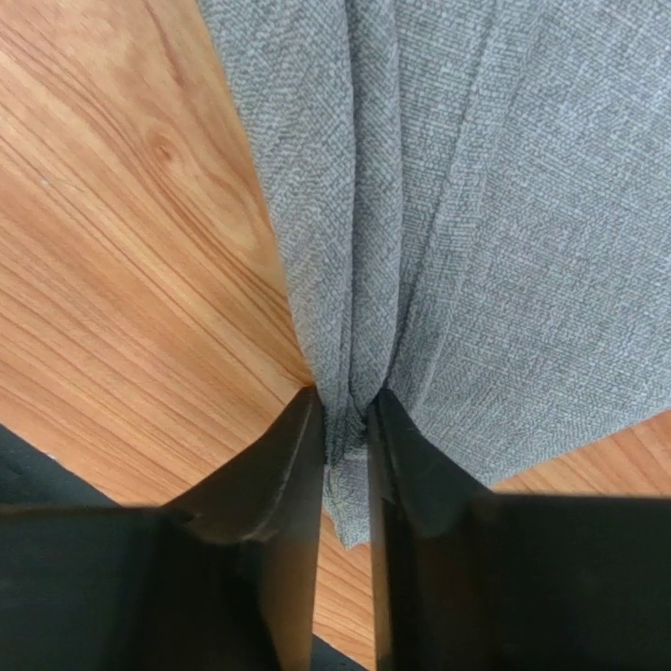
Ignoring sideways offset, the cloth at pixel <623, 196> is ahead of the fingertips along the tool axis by 30 mm.
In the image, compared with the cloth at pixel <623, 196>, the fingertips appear lower.
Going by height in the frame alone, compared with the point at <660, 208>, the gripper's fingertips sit lower.
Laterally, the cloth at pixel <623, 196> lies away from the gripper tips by 65 mm to the right.
